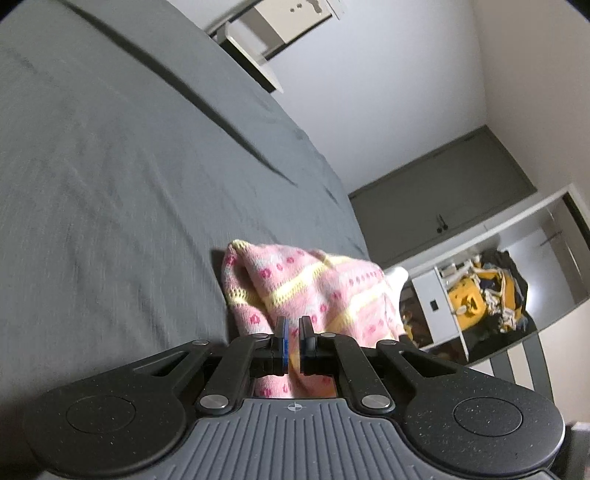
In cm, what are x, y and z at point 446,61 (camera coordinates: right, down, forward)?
(124.0, -156.8, 159.0)

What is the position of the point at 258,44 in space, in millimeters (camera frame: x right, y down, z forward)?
(-205, -1222, 1266)

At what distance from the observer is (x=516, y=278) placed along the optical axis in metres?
1.75

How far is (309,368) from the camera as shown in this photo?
0.10m

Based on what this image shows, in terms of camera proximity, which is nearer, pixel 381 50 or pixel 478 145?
pixel 381 50

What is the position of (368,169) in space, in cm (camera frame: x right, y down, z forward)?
(75.1, -86.0, 264.8)

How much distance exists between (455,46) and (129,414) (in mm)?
2565

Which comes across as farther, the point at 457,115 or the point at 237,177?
the point at 457,115

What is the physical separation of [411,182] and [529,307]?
5.726 ft

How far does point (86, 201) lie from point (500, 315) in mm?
2227

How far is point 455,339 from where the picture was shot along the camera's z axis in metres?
1.72

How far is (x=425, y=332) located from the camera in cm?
186.0

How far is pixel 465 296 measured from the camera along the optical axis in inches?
68.54

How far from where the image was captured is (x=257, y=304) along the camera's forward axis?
0.647 ft

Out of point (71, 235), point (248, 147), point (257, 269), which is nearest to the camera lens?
point (71, 235)

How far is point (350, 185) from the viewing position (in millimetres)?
2828

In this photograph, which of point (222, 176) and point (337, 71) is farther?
point (337, 71)

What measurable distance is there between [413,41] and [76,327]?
7.426 ft

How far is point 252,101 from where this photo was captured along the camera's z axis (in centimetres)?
43.1

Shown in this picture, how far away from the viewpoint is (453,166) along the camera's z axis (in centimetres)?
246.4

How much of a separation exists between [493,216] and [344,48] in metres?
2.03

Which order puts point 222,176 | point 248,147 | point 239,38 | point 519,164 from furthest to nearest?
point 519,164, point 239,38, point 248,147, point 222,176

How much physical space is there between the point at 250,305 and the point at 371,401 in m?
0.14
